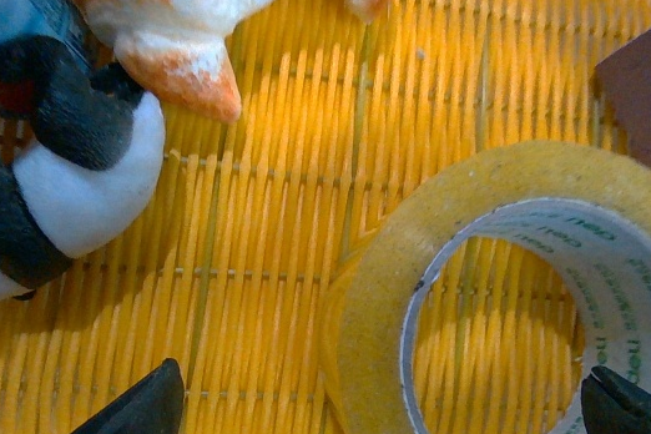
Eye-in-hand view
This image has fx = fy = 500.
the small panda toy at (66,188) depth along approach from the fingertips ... 4.2 centimetres.
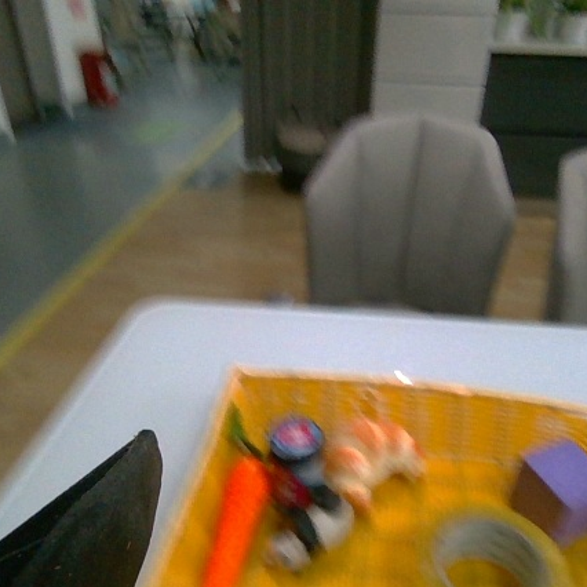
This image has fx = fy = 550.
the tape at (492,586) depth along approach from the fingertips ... 18.3 centimetres.
